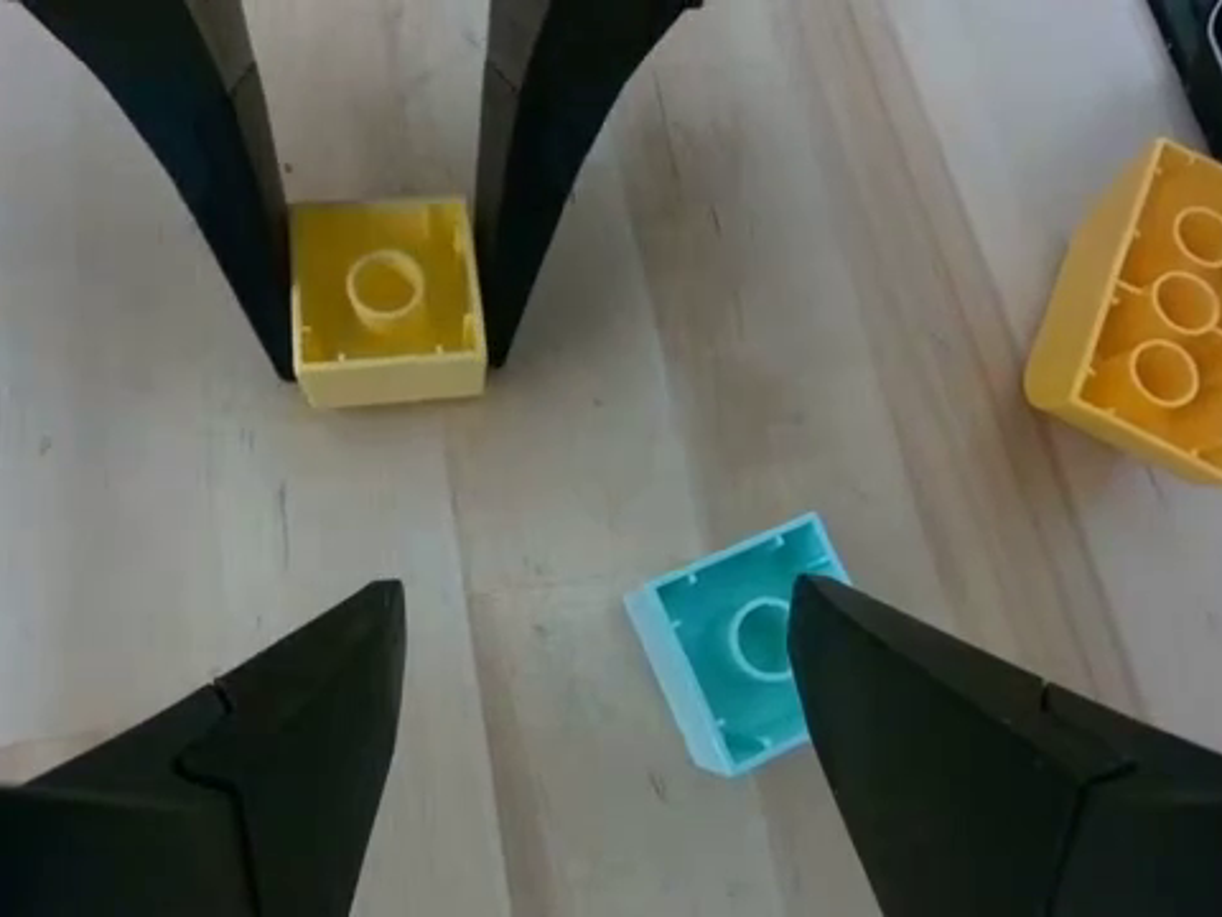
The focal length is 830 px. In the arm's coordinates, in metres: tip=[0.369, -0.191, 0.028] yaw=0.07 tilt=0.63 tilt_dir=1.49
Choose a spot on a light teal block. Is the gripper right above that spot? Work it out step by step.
Light teal block: at (742, 645)
Going straight down, the gripper lands at: (562, 634)
Offset right in the picture: about 0.026 m
Offset up in the picture: about -0.004 m
Picture right, in the arm's axes = (cos(yaw), sin(yaw)) = (cos(0.07), sin(0.07)) = (0.998, 0.070)
Picture up, in the arm's axes = (-sin(yaw), cos(yaw)) = (-0.070, 0.998)
Move = offset right * picture right + offset up * picture up = 0.026 * (0.998, 0.070) + (-0.004) * (-0.070, 0.998) = (0.026, -0.002) m
New position = tip + move = (0.369, -0.191) + (0.026, -0.002) = (0.395, -0.193) m
Distance to move = sqrt(0.026^2 + (-0.002)^2) = 0.026 m
Lined up (within 0.02 m)? 0.026 >= 0.02, so no
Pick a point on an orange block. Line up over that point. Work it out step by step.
Orange block: at (1162, 312)
Going straight down, the gripper lands at: (562, 634)
Offset right in the picture: about 0.110 m
Offset up in the picture: about 0.056 m
Picture right, in the arm's axes = (cos(yaw), sin(yaw)) = (cos(0.07), sin(0.07)) = (0.998, 0.070)
Picture up, in the arm's axes = (-sin(yaw), cos(yaw)) = (-0.070, 0.998)
Move = offset right * picture right + offset up * picture up = 0.110 * (0.998, 0.070) + 0.056 * (-0.070, 0.998) = (0.106, 0.064) m
New position = tip + move = (0.369, -0.191) + (0.106, 0.064) = (0.475, -0.127) m
Distance to move = sqrt(0.106^2 + 0.064^2) = 0.124 m
Lined up before moving (within 0.02 m)? 0.124 >= 0.02, so no
